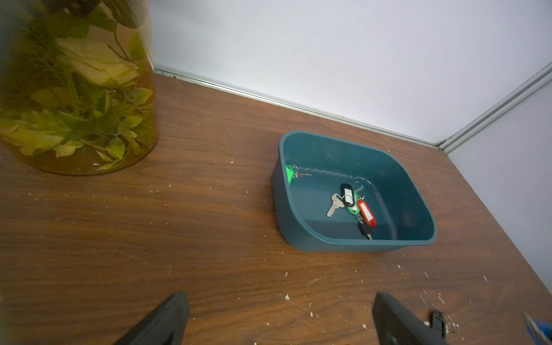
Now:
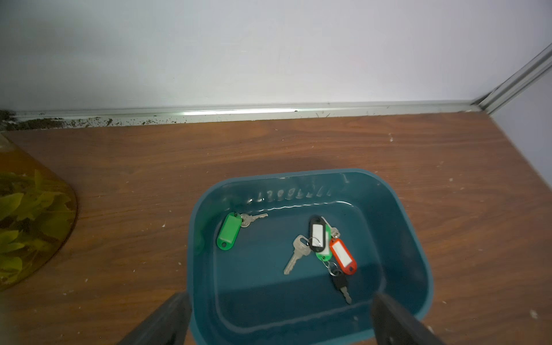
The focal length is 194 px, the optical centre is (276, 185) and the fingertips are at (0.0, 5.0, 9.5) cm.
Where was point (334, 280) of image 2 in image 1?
[362, 227]
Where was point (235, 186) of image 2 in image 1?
[302, 139]
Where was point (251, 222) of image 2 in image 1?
[299, 176]
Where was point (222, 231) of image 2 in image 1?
[286, 173]
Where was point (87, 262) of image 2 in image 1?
[169, 172]
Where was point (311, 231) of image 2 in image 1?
[343, 192]
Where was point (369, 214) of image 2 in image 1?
[382, 189]
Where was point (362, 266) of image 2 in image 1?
[380, 224]
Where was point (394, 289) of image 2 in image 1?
[404, 237]
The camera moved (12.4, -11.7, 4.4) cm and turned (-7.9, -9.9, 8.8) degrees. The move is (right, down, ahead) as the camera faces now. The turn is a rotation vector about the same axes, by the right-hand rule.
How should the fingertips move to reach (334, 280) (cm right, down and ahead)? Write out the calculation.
Match in image 1: (362, 227)
Lens distortion: small
Corrected for the turn = (362, 227) rotated by (7.9, 9.9, -8.8) degrees = (408, 185)
Disparity in y = 185 − 280 = -95 px
Pixels from centre = 185 − 185 = 0 px
Depth = (focal length × move down − pixels from centre × move ahead) / disparity = (194 × (-11.7) − 0 × 4.4) / (-95) = (-2269.8 − 0) / (-95) = -2269.8 / (-95) = 23.9 cm
Right of the camera ≈ 7.2 cm
Down from the camera ≈ 10.8 cm
Offset = (right, down, depth) − fingertips = (7.2, 10.8, 23.9) − (0.0, 5.0, 9.5) = (7.2, 5.8, 14.4) cm
Is that point where the fingertips would close? no
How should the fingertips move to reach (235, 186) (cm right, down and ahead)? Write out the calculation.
Match in image 1: (302, 139)
Lens distortion: small
Corrected for the turn = (302, 139) rotated by (7.9, 9.9, -8.8) degrees = (329, 101)
Disparity in x = 329 − 235 = 94 px
Pixels from centre = 329 − 276 = 53 px
Depth = (focal length × move right − pixels from centre × move ahead) / disparity = (194 × 12.4 − 53 × 4.4) / 94 = (2405.6 − 233.2) / 94 = 2172.4 / 94 = 23.1 cm
Right of the camera = (x − centre x) × depth / focal length = (235 − 276) × 23.1 / 194 = -4.9 cm
Down from the camera = (y − centre y) × depth / focal length = (186 − 185) × 23.1 / 194 = 0.1 cm
Offset = (right, down, depth) − fingertips = (-4.9, 0.1, 23.1) − (0.0, 5.0, 9.5) = (-4.9, -4.9, 13.6) cm
Is that point where the fingertips would close? no
